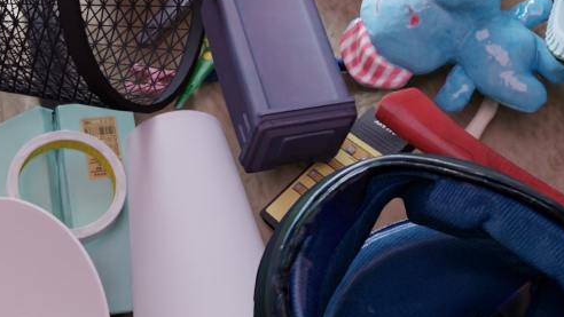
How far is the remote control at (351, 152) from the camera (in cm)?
85.1
